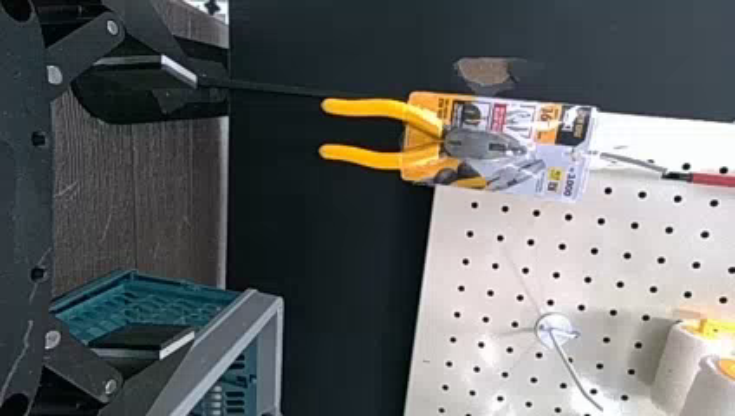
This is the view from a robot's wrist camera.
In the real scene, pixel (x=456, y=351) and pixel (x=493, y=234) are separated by 13.2 cm, point to point.
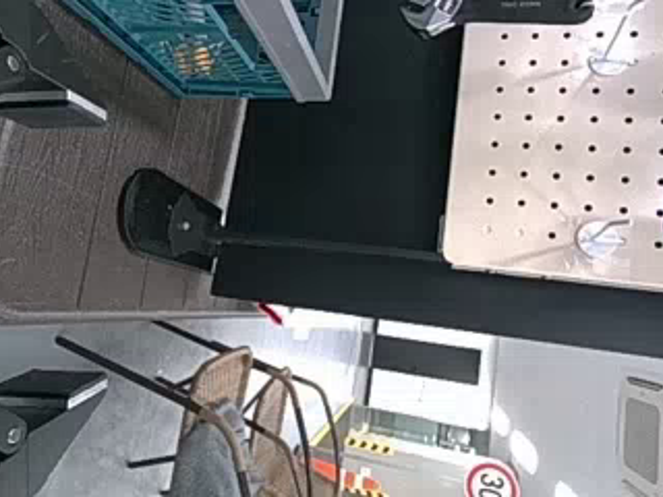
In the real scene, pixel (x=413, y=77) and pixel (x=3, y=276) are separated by 44.4 cm, point to point.
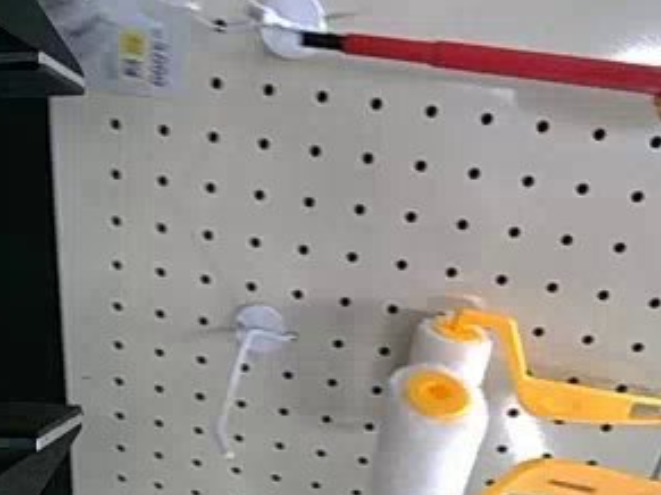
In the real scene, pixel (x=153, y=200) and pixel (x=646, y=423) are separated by 31.9 cm, point to point.
